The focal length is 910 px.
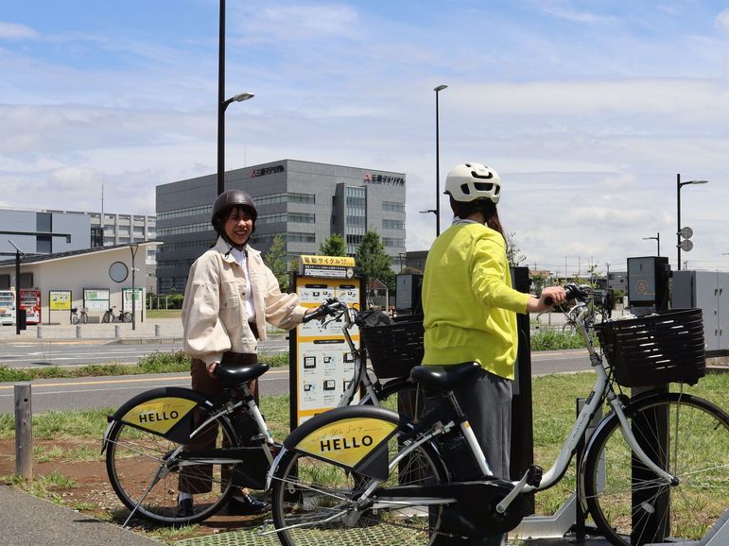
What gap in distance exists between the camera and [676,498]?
4.65m

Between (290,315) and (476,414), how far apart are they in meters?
1.76

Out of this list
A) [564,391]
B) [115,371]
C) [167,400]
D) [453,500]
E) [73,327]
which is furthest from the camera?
[73,327]

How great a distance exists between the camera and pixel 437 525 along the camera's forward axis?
421cm

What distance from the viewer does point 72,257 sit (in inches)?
2070

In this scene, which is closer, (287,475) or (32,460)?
(287,475)

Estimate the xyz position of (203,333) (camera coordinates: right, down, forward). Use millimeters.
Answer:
(-938, 357, 5314)

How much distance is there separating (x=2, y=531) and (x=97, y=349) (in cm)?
2475

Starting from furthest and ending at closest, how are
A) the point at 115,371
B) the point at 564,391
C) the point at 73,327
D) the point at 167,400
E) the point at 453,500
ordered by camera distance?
the point at 73,327 > the point at 115,371 > the point at 564,391 > the point at 167,400 > the point at 453,500

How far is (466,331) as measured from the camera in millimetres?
4293

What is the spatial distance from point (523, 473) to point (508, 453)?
470mm

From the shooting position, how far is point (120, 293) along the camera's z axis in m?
54.1

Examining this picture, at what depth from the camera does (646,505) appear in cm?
440

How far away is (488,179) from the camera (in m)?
4.42

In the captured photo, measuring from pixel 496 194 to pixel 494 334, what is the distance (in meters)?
0.70

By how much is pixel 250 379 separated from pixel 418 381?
1.36 m

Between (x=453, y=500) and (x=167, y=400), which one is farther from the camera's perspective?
(x=167, y=400)

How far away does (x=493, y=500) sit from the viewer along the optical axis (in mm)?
4198

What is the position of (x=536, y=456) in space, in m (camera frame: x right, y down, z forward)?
(1.46, 1.56, 7.58)

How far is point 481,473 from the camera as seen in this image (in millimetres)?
4203

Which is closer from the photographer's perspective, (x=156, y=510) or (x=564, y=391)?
(x=156, y=510)

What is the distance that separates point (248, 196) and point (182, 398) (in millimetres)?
1380

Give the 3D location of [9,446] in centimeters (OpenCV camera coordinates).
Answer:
(-338, 166, 871)
